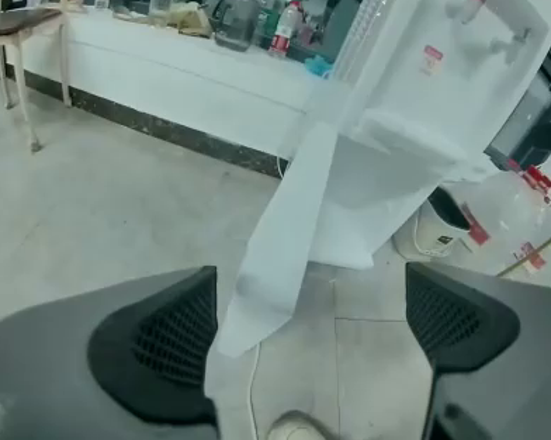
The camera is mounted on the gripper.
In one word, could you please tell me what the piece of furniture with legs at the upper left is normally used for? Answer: Sitting
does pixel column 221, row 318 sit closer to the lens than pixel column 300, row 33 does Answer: Yes.
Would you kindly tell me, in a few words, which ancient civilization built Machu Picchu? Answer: The Inca civilization.
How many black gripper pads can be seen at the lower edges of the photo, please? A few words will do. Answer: Two gripper pads.
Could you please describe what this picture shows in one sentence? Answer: A gripper with two dark, textured pads is in a room with a pale floor, with a long white strip between the pads, a white water dispenser-like unit behind, and various items along a ledge.
